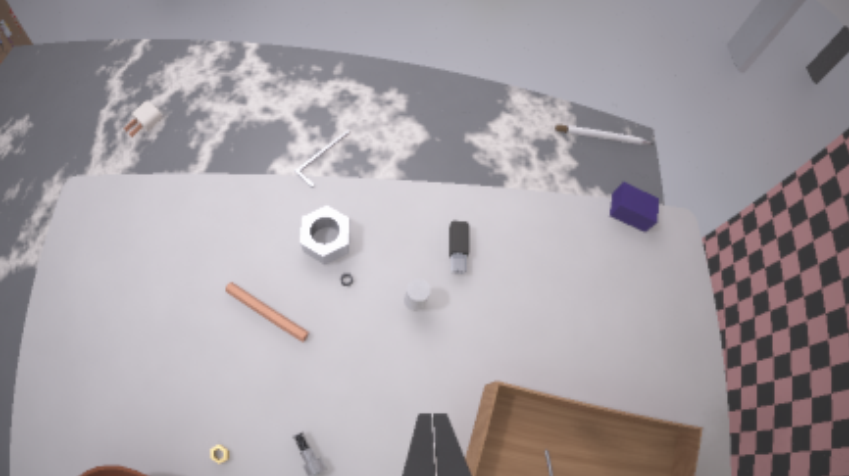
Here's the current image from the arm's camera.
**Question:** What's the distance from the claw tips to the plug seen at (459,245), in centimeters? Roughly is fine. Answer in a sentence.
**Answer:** From the fingertips, the distance to the plug seen at (459,245) comes to 22 cm.

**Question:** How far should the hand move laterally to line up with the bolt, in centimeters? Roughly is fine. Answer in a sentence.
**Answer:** The left/right displacement of the bolt relative to the tool tip is 8 cm to the left.

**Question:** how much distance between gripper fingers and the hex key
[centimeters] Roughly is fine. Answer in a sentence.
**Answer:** The distance from the fingertips to the hex key is 30 cm.

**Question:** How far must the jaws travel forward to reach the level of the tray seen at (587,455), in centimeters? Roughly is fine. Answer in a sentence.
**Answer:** In the gripper's forward direction, the gap from the tips to the tray measures 15 cm.

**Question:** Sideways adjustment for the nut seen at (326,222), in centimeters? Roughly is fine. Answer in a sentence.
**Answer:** Measured sideways from the fingers, the position of the nut seen at (326,222) is 8 cm to the left.

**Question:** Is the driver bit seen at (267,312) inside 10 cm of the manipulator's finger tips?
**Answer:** no

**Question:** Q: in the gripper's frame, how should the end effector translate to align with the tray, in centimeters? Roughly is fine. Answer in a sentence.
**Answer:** The horizontal and vertical correction to target the tray is 13 cm to the right and 13 cm down.

